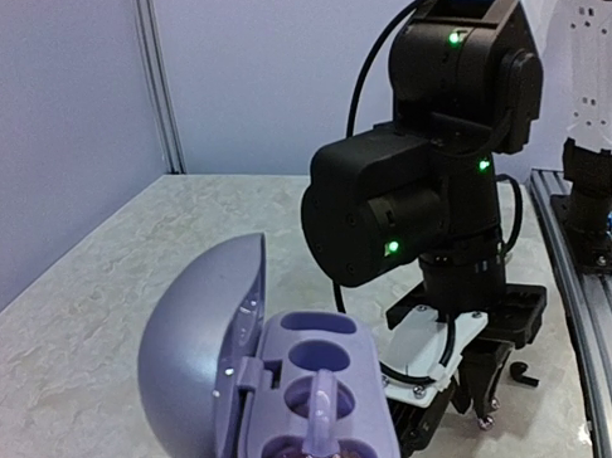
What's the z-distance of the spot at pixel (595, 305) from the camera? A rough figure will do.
The spot at pixel (595, 305) lies at roughly 39 centimetres from the camera.
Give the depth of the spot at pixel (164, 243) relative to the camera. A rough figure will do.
The spot at pixel (164, 243) has a depth from the camera of 62 centimetres.
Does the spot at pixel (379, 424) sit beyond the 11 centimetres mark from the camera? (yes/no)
No
